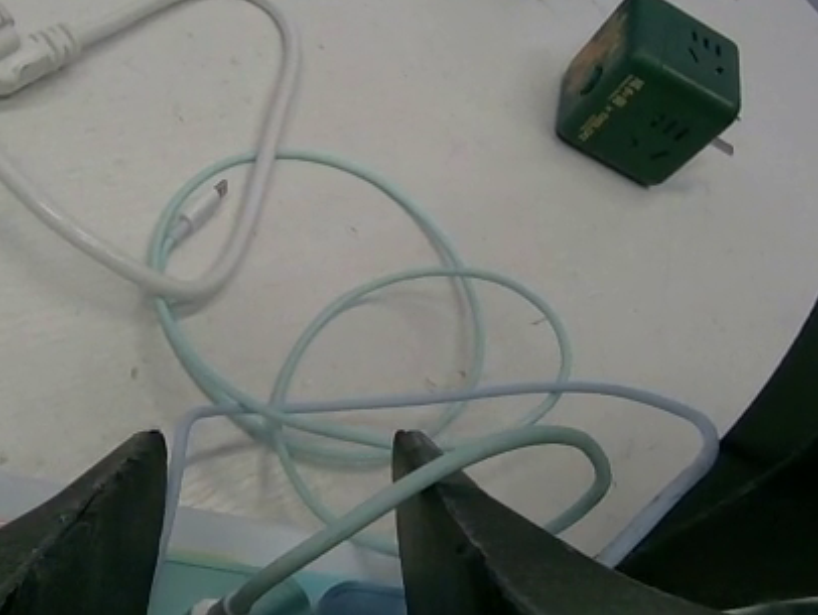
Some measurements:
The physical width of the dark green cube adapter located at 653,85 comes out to 7.3cm.
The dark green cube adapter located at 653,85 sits 32.7cm from the camera.
